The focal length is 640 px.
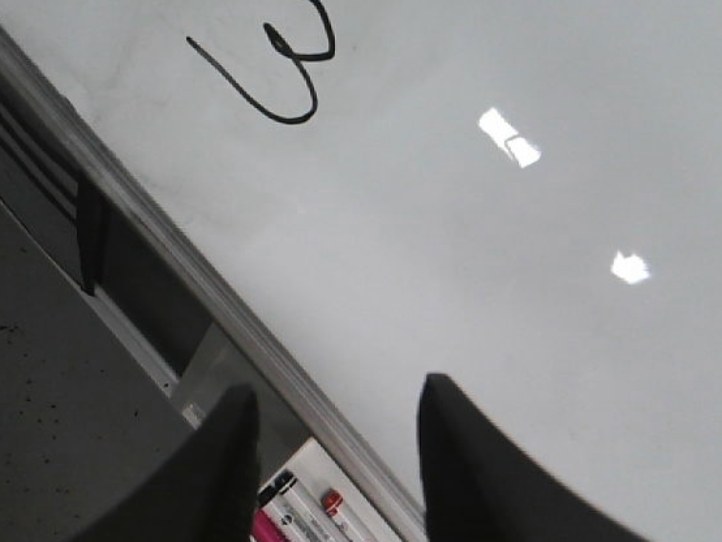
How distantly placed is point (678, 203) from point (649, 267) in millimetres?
28

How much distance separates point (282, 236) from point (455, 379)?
11.0 centimetres

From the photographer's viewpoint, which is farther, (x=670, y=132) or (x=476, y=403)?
(x=476, y=403)

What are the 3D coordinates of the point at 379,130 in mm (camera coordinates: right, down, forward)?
(9, -64, 292)

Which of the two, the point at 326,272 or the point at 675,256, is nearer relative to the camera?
the point at 675,256

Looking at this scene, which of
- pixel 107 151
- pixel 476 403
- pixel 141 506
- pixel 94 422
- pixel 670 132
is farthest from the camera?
pixel 94 422

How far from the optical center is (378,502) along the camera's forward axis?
0.33 meters

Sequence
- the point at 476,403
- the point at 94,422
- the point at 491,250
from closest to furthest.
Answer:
the point at 491,250
the point at 476,403
the point at 94,422

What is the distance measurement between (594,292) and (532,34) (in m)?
0.11

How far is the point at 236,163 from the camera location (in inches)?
12.51

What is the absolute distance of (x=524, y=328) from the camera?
0.963 feet

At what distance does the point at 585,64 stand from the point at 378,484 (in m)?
0.22

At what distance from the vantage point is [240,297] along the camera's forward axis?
0.34 meters

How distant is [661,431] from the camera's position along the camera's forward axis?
0.29 meters

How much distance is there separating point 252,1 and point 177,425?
0.94 m

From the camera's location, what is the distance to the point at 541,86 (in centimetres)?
26.6

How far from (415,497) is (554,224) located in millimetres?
157

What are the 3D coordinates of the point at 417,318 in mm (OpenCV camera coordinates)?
(27, 23, 308)

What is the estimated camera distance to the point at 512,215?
0.927 ft

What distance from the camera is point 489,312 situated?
0.973 feet

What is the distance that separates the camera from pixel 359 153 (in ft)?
0.97

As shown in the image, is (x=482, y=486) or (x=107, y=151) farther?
(x=107, y=151)

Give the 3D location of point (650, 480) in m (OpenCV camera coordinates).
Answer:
(0.129, 0.093, 0.293)
